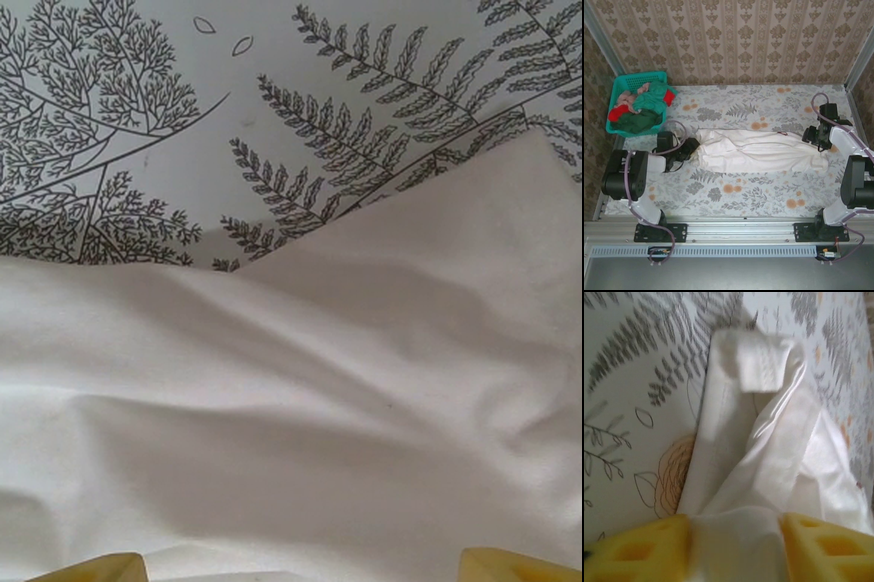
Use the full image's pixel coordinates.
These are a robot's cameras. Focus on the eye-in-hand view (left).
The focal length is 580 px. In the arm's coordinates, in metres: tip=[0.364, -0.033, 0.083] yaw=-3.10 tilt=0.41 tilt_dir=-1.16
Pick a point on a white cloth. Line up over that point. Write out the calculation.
White cloth: at (307, 430)
Going straight down, the gripper lands at: (336, 476)
Gap right in the picture ~ -0.007 m
Gap up in the picture ~ 0.012 m
Picture right, in the arm's axes = (cos(yaw), sin(yaw)) = (cos(-3.10), sin(-3.10)) = (-0.999, -0.042)
Picture up, in the arm's axes = (-sin(yaw), cos(yaw)) = (0.042, -0.999)
Move = gap right * picture right + gap up * picture up = -0.007 * (-0.999, -0.042) + 0.012 * (0.042, -0.999) = (0.007, -0.012) m
Goal = tip + move = (0.364, -0.033) + (0.007, -0.012) = (0.371, -0.045) m
Length of the move = sqrt(0.007**2 + (-0.012)**2) = 0.014 m
Already lined up (within 0.02 m)? 0.014 < 0.02, so yes
